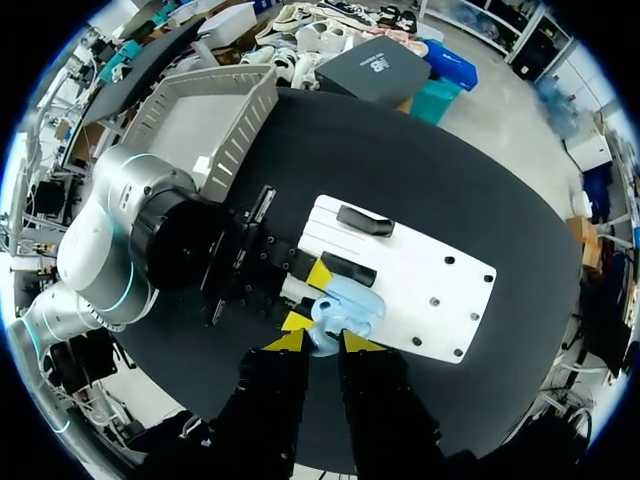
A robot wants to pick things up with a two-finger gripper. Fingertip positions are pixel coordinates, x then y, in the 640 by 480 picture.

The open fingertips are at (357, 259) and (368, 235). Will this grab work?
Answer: No

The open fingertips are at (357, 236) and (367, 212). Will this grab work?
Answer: Yes

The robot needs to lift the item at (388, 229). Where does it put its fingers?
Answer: [[357, 240], [368, 209]]

